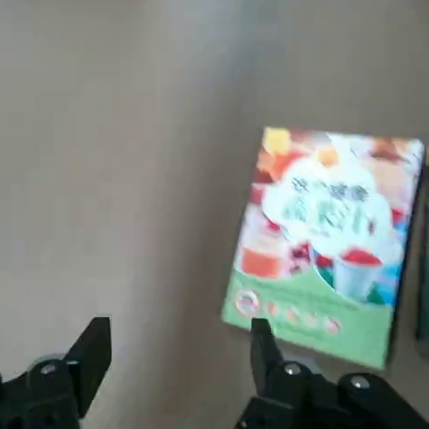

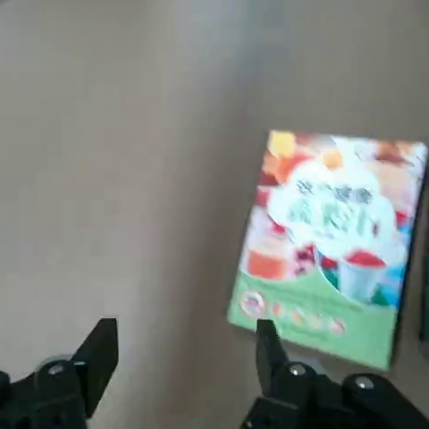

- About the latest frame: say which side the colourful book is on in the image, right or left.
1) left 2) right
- 2)
